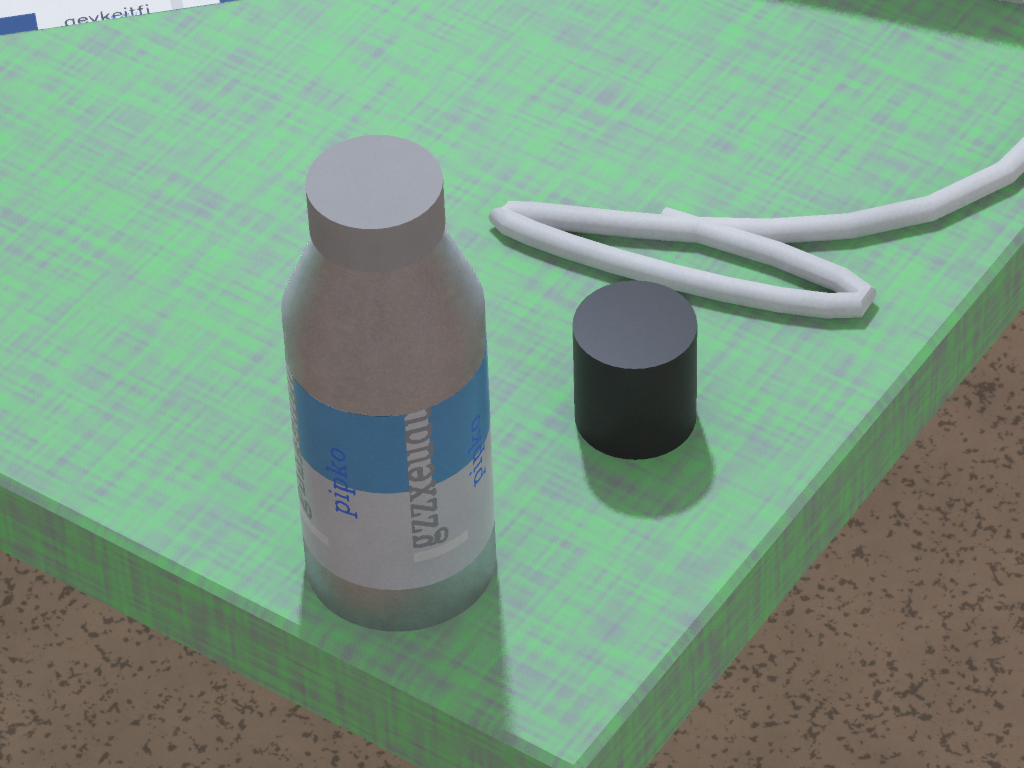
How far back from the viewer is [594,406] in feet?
3.220

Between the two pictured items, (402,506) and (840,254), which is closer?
(402,506)

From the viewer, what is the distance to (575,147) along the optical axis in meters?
1.068

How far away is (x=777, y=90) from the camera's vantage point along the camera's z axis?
108.2 centimetres

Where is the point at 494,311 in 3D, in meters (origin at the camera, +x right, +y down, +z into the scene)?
(-0.004, -0.018, 1.026)

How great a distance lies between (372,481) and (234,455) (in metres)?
0.086

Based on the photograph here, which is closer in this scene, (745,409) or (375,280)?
(375,280)

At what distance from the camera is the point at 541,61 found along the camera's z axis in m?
1.092

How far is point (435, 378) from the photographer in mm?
896

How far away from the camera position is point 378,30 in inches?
43.42

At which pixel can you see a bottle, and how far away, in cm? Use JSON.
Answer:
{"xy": [389, 393], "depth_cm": 89.5}

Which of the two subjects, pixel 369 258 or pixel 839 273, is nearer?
pixel 369 258

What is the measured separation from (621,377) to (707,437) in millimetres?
36

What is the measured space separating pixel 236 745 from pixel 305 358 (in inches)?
35.35

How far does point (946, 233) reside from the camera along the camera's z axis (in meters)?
1.042

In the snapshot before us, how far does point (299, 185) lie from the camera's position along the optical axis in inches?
41.76

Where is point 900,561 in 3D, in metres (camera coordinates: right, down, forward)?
(0.177, 0.081, 1.841)

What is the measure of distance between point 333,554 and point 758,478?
0.366 feet
